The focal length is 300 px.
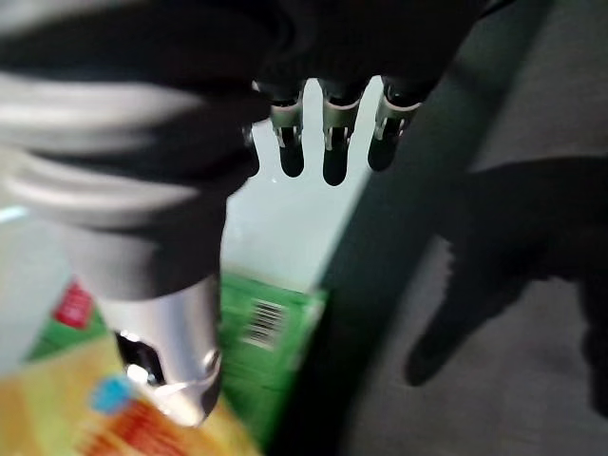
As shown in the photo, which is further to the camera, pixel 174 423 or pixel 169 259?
pixel 174 423

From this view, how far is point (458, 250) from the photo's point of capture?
0.579 feet

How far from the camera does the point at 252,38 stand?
0.158ft

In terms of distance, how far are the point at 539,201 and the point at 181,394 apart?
0.203 metres

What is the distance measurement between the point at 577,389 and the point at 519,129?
150mm

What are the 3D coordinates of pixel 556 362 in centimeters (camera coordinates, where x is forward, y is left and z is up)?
(14.2, -12.7, -5.7)

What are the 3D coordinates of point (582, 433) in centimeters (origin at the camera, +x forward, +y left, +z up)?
(12.9, -12.9, -8.4)

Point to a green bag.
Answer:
[261, 343]

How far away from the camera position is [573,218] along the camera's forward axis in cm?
16.1

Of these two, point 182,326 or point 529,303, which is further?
point 529,303

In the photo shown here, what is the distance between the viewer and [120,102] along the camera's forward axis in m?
0.042

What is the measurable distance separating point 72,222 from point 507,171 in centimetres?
21.9

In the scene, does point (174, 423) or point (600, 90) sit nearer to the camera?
point (174, 423)

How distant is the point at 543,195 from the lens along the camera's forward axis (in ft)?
0.560

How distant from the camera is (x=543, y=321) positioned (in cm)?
15.0

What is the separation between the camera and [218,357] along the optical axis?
0.298 feet

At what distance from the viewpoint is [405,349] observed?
0.547 feet

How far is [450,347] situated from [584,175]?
122mm
